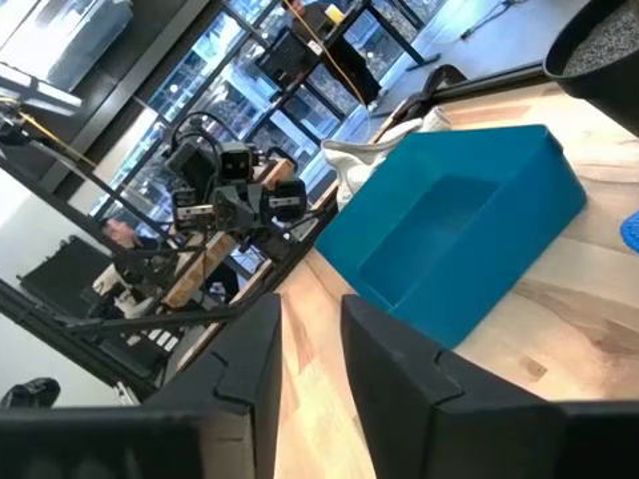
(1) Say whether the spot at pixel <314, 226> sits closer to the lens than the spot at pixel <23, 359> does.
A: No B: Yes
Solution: B
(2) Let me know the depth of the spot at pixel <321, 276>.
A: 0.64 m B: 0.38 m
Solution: A
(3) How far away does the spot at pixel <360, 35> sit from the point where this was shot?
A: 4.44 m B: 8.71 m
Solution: A
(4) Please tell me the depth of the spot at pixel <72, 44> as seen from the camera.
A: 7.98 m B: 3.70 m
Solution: B
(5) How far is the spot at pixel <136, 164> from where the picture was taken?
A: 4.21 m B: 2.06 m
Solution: A
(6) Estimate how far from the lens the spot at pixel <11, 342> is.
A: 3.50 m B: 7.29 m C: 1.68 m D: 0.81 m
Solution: A
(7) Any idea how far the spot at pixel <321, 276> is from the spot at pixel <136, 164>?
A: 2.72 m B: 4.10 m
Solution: B
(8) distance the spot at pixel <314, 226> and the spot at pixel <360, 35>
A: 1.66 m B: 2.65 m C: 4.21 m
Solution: C
